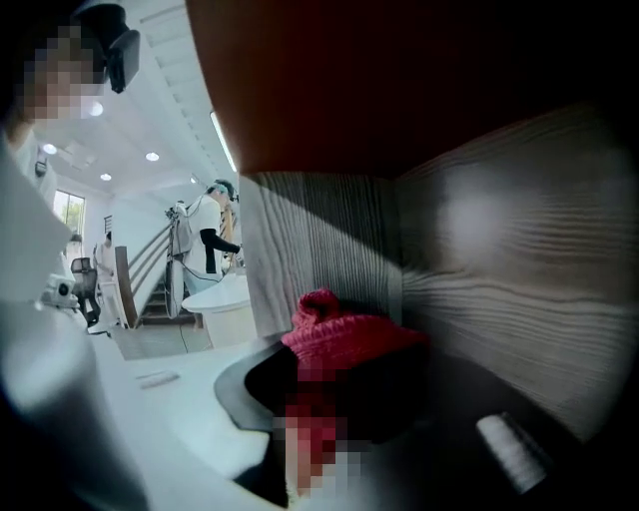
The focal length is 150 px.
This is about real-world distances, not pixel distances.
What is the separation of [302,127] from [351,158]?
0.148 ft

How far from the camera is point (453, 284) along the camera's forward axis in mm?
86

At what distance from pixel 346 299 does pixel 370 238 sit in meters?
0.055

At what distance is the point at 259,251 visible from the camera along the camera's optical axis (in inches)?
3.96

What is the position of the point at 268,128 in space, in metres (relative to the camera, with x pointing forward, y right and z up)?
(0.058, -0.025, 0.061)

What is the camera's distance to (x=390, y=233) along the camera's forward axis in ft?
0.418

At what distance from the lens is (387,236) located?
12.7 cm

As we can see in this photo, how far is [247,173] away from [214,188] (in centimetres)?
139.1

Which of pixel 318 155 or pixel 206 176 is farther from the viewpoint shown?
pixel 206 176

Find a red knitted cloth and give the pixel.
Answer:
[343,335]

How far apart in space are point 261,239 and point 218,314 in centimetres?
61.6

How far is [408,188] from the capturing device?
114 mm

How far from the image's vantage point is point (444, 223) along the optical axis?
3.51 inches

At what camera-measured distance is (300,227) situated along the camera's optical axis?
108 millimetres

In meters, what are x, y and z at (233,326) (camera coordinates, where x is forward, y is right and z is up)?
(0.541, -0.358, -0.300)

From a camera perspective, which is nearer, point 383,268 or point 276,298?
point 276,298

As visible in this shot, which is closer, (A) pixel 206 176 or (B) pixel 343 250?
(B) pixel 343 250

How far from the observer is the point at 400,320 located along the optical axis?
0.135 metres
